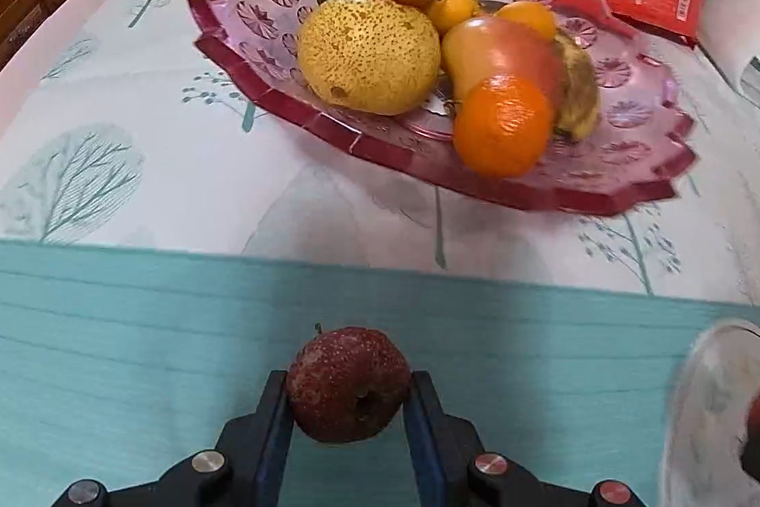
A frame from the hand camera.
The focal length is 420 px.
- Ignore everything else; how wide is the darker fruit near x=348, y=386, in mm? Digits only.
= 33
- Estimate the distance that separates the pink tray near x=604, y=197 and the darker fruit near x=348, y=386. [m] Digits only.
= 0.103
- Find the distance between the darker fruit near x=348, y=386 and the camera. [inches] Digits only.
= 4.0
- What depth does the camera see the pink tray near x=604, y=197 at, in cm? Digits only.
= 11.9
